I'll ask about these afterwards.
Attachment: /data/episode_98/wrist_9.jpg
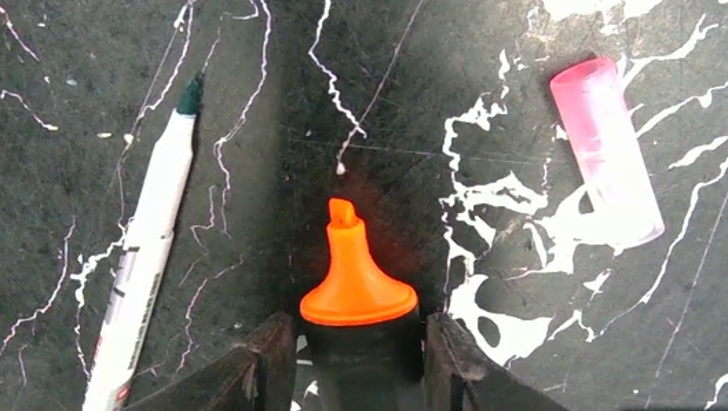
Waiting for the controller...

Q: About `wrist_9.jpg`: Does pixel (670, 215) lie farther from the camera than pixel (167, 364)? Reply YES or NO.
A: NO.
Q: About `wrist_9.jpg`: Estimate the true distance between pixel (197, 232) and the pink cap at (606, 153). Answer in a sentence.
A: In the real scene, pixel (197, 232) and the pink cap at (606, 153) are separated by 9.4 cm, point to point.
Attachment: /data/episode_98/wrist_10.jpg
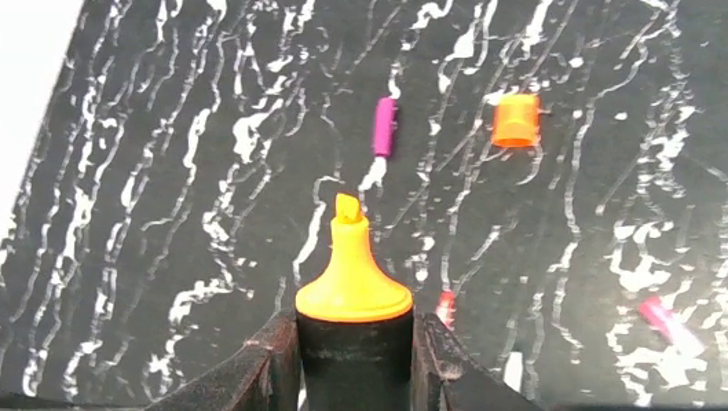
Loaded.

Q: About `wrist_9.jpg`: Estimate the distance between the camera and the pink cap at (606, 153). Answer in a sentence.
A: The camera sees the pink cap at (606, 153) at a depth of 12.0 cm.
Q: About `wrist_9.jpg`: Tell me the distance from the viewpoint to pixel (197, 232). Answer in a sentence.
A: The range from the camera to pixel (197, 232) is 14.4 cm.
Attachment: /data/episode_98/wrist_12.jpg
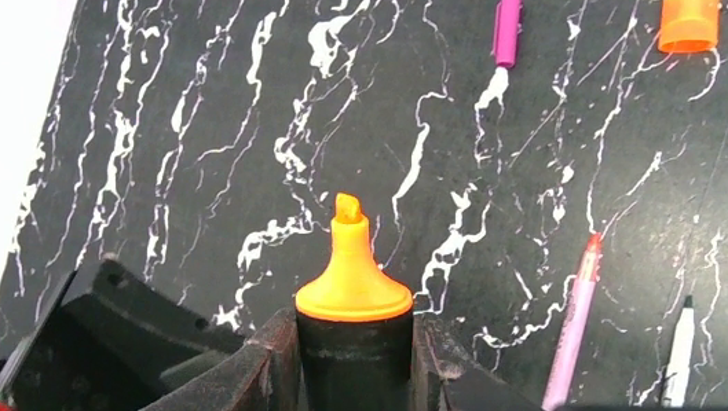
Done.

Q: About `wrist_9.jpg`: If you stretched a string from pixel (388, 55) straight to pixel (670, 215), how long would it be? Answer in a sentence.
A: Pixel (388, 55) and pixel (670, 215) are 7.3 cm apart.
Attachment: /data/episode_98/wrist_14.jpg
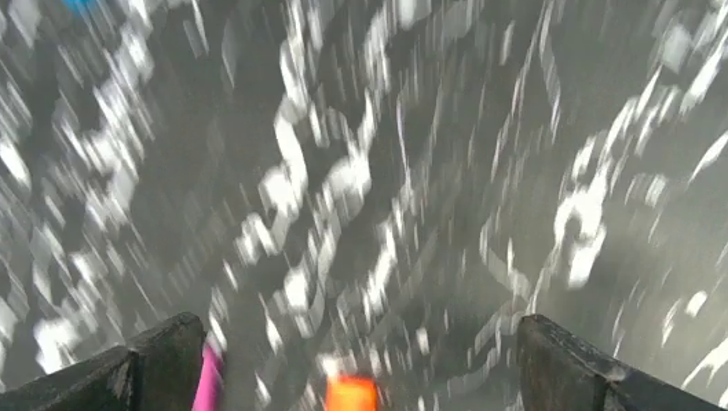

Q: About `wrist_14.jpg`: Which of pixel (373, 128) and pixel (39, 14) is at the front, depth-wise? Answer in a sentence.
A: Checking pixel (373, 128) against pixel (39, 14), the one with less depth is pixel (373, 128).
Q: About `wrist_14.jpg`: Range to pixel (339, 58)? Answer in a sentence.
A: Pixel (339, 58) sits 36.3 cm from the camera.
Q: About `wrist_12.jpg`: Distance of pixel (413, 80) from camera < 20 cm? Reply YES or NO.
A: NO.
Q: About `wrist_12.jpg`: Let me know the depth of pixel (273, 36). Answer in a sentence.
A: Along the camera's viewing axis, pixel (273, 36) is 43.6 cm out.
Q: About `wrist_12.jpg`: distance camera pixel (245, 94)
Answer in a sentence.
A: Pixel (245, 94) has a depth from the camera of 43.9 cm.
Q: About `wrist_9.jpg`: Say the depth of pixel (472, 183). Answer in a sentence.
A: The photo places pixel (472, 183) at a depth of 13.5 cm.
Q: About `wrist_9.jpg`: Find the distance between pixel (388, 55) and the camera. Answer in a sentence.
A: The distance from the camera to pixel (388, 55) comes out to 12.6 cm.
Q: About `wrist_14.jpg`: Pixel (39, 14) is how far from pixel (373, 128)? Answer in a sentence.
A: The real-world distance between pixel (373, 128) and pixel (39, 14) is approximately 28.0 cm.
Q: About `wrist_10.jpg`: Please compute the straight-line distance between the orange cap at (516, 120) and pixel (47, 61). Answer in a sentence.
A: Going straight from the orange cap at (516, 120) to pixel (47, 61) covers 49.9 cm.
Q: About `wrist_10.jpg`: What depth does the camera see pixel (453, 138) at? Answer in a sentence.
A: From the lens, pixel (453, 138) is about 41.9 cm away.
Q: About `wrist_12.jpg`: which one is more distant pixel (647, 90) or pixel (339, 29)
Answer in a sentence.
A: Between pixel (647, 90) and pixel (339, 29), the greater distance from the camera belongs to pixel (339, 29).
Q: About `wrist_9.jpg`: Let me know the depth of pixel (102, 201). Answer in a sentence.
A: Pixel (102, 201) sits 14.3 cm from the camera.
